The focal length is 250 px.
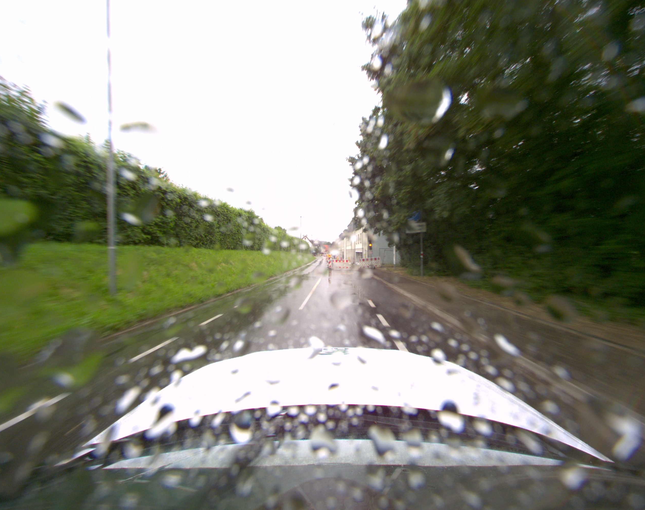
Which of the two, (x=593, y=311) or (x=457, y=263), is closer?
(x=593, y=311)

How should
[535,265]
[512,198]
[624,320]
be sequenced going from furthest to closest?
[512,198]
[535,265]
[624,320]

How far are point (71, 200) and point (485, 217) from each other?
518 inches

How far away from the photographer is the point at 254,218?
25375 millimetres

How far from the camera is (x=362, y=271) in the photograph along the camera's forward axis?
2041cm

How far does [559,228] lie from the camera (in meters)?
5.70

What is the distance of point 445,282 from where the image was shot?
34.6 feet

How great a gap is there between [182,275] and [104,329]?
15.1 feet

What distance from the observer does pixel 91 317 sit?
5.11 m

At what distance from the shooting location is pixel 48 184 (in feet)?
24.4

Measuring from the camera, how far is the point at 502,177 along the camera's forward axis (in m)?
6.57

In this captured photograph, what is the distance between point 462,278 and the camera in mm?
10644

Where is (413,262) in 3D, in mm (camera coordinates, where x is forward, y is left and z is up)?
(16027, -5873, -499)

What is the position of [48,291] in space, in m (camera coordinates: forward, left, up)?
(5.12, 5.60, -0.73)

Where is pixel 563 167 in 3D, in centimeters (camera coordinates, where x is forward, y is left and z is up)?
(475, -469, 168)

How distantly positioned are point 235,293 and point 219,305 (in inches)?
56.7

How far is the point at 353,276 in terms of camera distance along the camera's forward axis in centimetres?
2497

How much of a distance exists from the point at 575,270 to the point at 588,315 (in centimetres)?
102

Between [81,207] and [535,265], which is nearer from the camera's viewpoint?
[535,265]

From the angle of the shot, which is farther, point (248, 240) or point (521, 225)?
point (248, 240)

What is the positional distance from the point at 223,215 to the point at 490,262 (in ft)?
58.3

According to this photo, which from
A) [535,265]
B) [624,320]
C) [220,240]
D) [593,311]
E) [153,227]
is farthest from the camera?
[220,240]

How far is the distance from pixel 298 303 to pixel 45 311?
5.47 m
